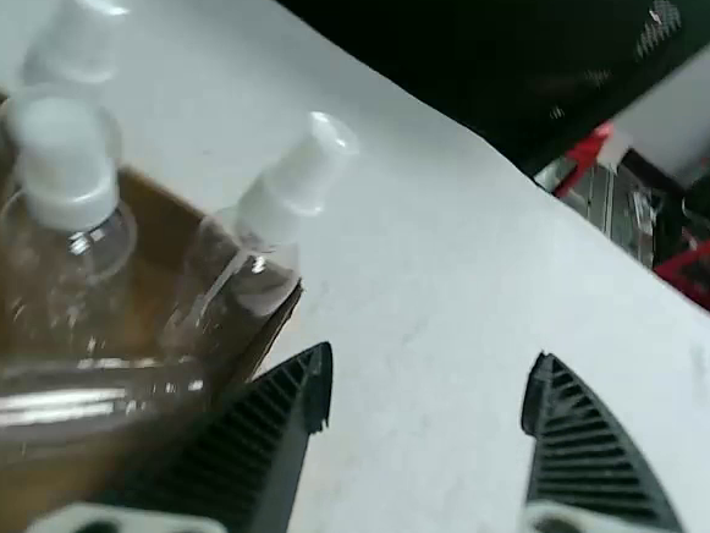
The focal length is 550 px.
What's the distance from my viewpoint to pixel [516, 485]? Looks like 30.7 centimeters.
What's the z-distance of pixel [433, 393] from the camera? 31.4 centimeters, roughly.
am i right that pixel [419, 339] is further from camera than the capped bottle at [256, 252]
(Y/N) Y.
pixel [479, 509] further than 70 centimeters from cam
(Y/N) N.
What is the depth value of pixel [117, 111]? Somewhere near 32.4 centimeters.
